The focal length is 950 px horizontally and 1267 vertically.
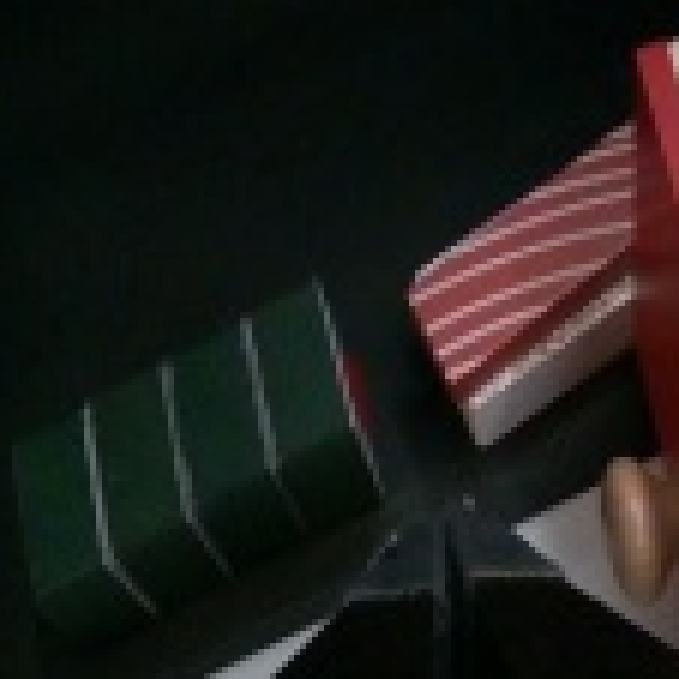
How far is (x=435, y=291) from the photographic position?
0.822 ft

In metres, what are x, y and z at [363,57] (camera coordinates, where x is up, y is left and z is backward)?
(0.073, -0.009, -0.335)

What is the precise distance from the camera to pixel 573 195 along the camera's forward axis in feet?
0.82

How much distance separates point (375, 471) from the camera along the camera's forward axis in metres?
0.26

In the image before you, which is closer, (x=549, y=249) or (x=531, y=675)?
(x=531, y=675)

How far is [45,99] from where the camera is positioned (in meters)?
0.36

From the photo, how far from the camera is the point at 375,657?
0.317 feet

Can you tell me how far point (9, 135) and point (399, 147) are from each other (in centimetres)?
14.9

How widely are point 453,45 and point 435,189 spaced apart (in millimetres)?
46

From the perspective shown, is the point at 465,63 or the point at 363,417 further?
the point at 465,63

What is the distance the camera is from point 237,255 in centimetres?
31.3

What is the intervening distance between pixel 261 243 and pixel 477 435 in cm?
9.4

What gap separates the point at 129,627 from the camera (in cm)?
26.5

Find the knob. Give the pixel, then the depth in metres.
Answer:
(663, 507), 0.184 metres

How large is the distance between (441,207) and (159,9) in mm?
136

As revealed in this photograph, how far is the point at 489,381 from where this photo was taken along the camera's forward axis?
9.74 inches

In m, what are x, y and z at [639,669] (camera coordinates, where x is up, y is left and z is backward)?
(-0.024, -0.029, -0.089)
